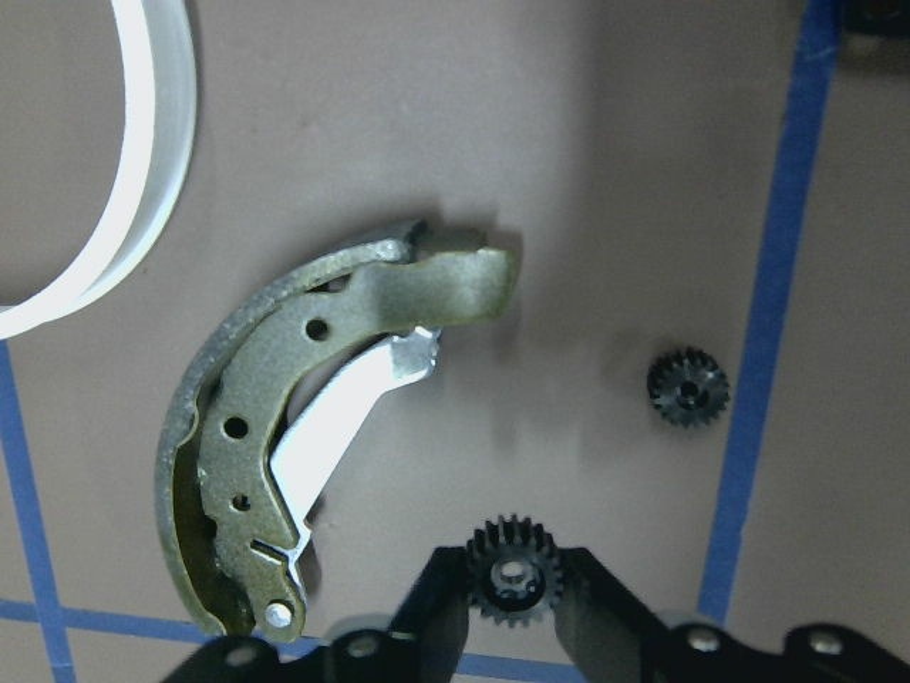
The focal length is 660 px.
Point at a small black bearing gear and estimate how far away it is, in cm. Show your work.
Pixel: (514, 555)
Edges: (510, 518), (520, 622)
Size in pixels = √((520 − 510)² + (622 − 518)²) = 104 px
Real size ≈ 2.2 cm
Depth = focal length × real size / size in pixels = 660 × 2.2 / 104 = 14.0 cm
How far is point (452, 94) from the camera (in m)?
0.178
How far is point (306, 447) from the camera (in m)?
0.202
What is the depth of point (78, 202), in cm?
19.9
